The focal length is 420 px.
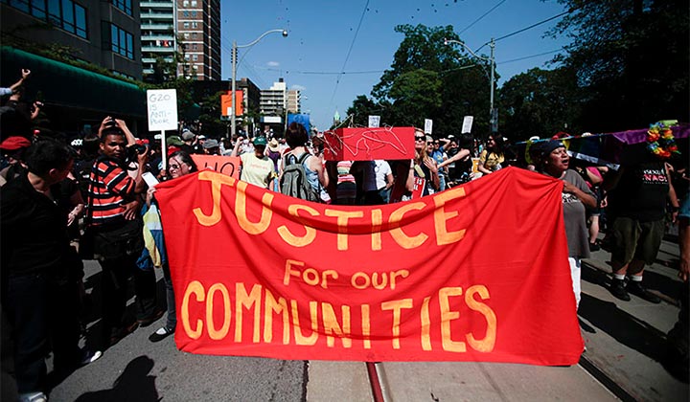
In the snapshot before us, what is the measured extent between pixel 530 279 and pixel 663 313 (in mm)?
2784

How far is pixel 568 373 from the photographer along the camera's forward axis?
11.3ft

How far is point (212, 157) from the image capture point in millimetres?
7258

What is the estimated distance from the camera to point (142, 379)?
341 cm

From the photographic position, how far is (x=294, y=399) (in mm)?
3096

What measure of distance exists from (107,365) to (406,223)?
2824mm

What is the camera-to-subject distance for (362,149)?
3.93m

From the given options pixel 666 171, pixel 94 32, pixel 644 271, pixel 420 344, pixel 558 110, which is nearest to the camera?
pixel 420 344

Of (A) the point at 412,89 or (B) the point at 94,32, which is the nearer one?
(B) the point at 94,32

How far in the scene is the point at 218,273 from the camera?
335 cm

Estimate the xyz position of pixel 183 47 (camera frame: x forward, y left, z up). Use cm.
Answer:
(2791, 1063, 1013)

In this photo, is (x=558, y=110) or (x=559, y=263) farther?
(x=558, y=110)

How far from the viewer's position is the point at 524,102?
183ft

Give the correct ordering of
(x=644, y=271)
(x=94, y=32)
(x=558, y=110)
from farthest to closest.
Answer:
(x=558, y=110) > (x=94, y=32) > (x=644, y=271)

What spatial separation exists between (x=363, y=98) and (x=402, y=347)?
240 feet

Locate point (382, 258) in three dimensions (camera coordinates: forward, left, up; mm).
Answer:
(3248, -290, -444)

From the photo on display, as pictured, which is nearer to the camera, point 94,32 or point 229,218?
point 229,218

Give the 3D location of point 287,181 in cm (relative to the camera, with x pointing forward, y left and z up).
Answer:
(510, 69, 24)

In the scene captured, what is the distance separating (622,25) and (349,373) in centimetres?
1864

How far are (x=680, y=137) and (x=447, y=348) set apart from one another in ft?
10.6

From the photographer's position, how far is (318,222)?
10.8ft

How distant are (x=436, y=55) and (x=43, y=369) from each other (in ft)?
225

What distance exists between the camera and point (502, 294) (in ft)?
10.6
